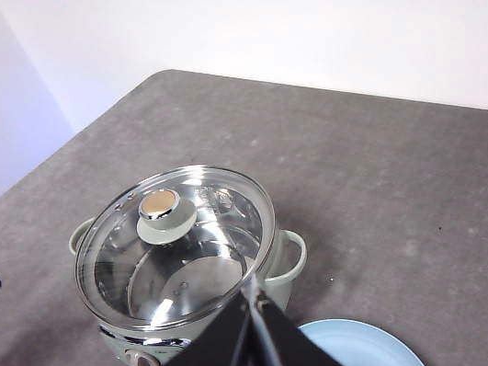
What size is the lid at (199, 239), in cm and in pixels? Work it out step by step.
Actual span ≈ 24.1 cm
Endpoints: (77, 280), (273, 215)
Span in the image = √((273 - 77)² + (280 - 215)²) = 206 px
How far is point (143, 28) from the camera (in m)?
1.050
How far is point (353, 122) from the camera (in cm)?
77.5
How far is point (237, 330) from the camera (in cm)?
10.0
